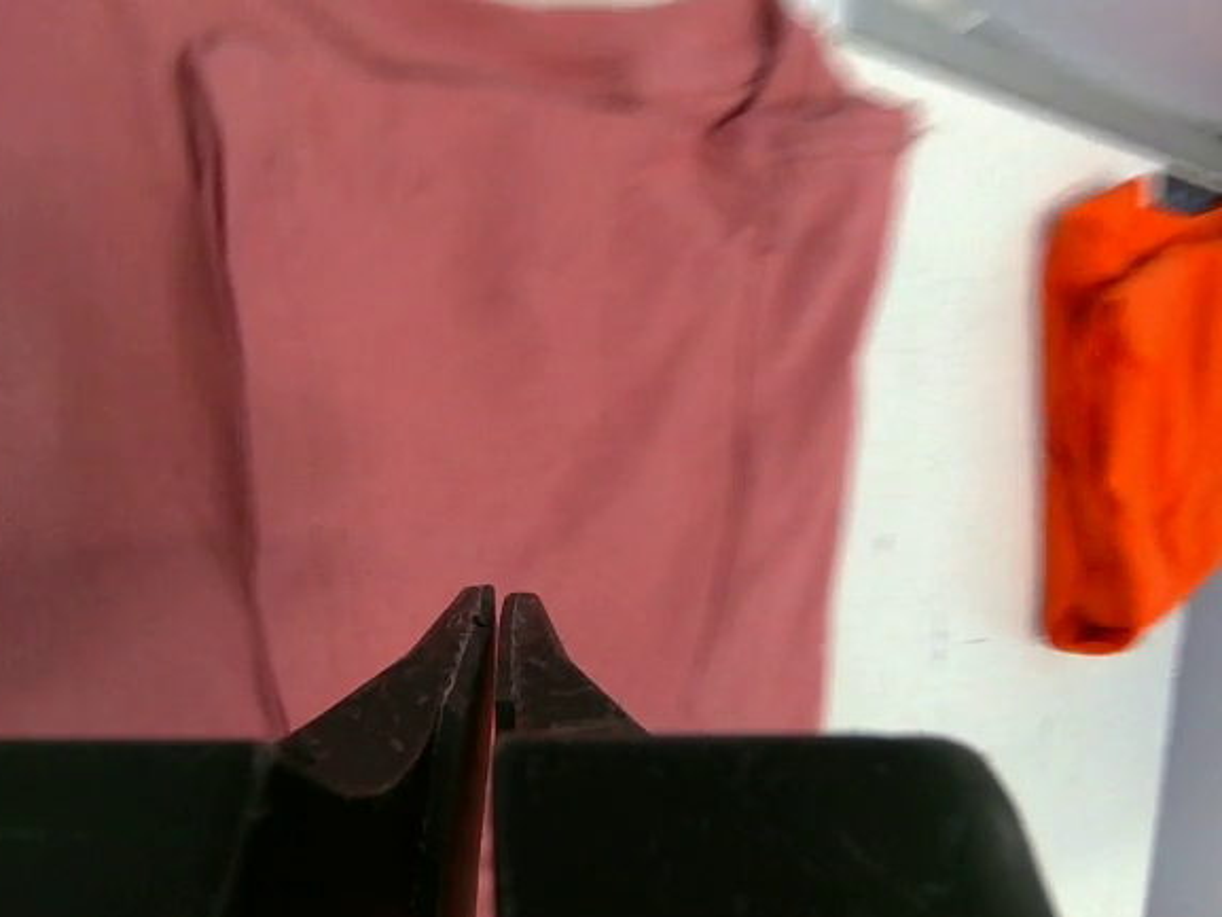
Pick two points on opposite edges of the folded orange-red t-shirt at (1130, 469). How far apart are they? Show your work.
Actual span ≈ 22.2 cm
Edge pixels: (1130, 181), (1130, 646)
Span in the image = 646 − 181 = 465 px
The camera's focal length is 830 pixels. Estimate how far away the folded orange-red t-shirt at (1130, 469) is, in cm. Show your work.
Distance from the camera = focal length × actual span ÷ span in the image = 830 × 22.2 ÷ 465 = 39.6 cm
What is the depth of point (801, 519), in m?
0.307
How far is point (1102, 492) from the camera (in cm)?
38.1
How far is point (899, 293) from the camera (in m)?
0.324
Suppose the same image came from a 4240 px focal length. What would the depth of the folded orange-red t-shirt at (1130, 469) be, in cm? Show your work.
Distance from the camera = focal length × actual span ÷ span in the image = 4240 × 22.2 ÷ 465 = 202.4 cm
